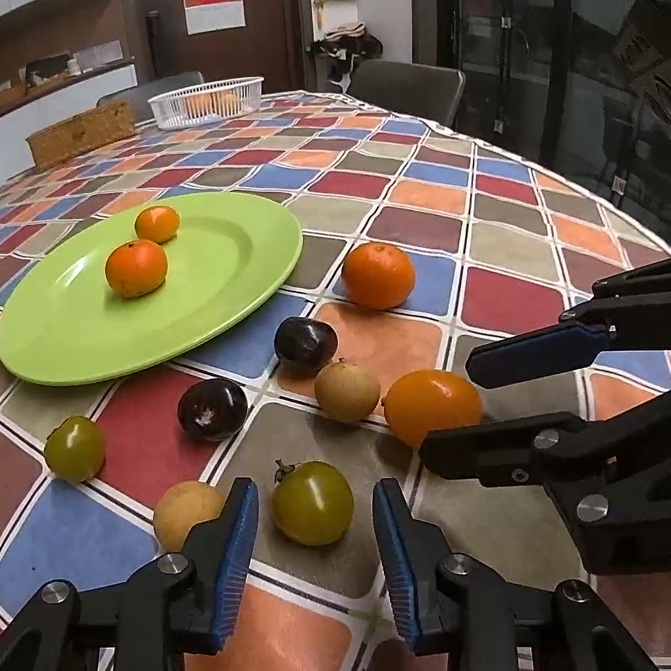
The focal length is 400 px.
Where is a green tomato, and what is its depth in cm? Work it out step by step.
Position in the image: (313, 501)
Opposite edges: (312, 461), (312, 545)
Span in the image = 545 - 461 = 84 px
True span ≈ 2.8 cm
Depth = focal length · true span / span in the image = 400 · 2.8 / 84 = 13.3 cm
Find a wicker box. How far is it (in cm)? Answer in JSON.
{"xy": [106, 123], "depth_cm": 66.9}
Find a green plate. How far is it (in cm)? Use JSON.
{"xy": [66, 330], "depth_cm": 21.9}
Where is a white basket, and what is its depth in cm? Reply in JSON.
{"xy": [219, 100], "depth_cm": 62.6}
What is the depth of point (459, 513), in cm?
13.9
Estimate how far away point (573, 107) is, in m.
0.915
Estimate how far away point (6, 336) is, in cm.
20.2
